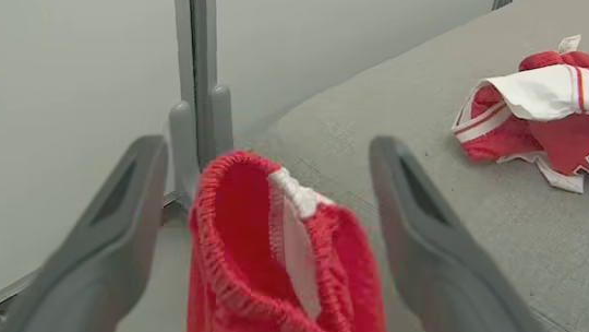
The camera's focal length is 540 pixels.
### The garment @ (x=580, y=120) is how far from point (x=288, y=40) (inches)? Return JSON.
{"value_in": 22.1}

### Need depth of point (x=168, y=45) from the camera. I need it in inches. Return JSON.
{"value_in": 28.9}

### So how far away from us is point (x=374, y=62) in this picture (inches)? Return JSON.
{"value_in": 45.5}

### Can you tell how far the garment @ (x=580, y=120) is from the camera (inches)? Return JSON.
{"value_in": 17.6}

### Between point (x=400, y=31) and point (x=374, y=62), how far is it (inches)? Return JSON.
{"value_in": 3.8}

### What's the straight distance from point (x=168, y=45) over to point (x=171, y=121) (inches)? Return JSON.
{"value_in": 4.8}

